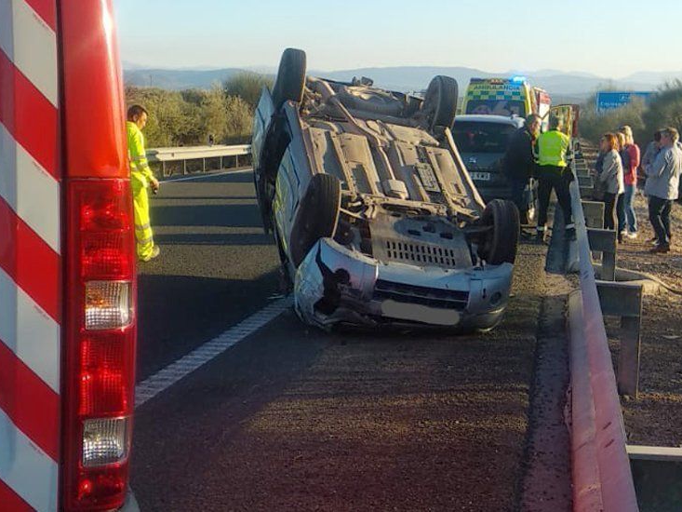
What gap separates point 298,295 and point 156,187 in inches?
149

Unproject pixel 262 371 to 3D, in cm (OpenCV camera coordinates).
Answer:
(-51, 75, 650)

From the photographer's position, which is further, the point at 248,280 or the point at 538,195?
the point at 538,195

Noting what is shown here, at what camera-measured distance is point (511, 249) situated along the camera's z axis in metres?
8.07

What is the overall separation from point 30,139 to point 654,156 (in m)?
12.0

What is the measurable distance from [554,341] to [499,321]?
483 millimetres

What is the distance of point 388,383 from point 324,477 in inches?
67.4

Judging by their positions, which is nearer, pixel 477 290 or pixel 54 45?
pixel 54 45

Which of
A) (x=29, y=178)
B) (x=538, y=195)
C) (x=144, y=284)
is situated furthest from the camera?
(x=538, y=195)

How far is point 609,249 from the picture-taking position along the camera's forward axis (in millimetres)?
8023

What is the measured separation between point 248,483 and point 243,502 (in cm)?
22

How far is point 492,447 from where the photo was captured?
510 cm

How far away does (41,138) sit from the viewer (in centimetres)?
212

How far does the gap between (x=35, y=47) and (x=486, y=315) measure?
19.1 ft

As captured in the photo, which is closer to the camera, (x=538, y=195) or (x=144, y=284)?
(x=144, y=284)

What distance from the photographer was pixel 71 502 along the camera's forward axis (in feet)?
7.36

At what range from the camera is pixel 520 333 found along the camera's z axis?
7.86 m

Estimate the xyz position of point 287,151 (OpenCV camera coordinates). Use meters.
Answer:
(-0.48, -0.94, 9.01)

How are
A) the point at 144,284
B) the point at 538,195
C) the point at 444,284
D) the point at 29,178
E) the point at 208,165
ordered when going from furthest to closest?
the point at 208,165, the point at 538,195, the point at 144,284, the point at 444,284, the point at 29,178

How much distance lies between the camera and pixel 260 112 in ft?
33.6

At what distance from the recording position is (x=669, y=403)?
5852 mm

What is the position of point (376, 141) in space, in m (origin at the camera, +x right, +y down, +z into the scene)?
(0.33, -1.08, 9.38)

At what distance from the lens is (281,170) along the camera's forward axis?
917 centimetres
